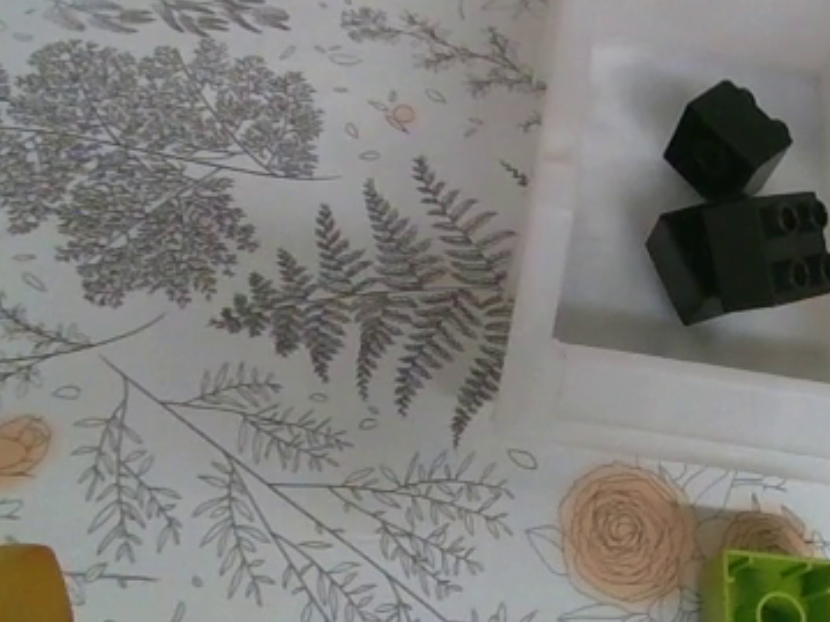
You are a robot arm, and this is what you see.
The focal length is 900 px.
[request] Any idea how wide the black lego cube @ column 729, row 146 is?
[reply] About 3.5 centimetres
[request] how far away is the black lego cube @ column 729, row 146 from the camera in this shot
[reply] About 29.1 centimetres
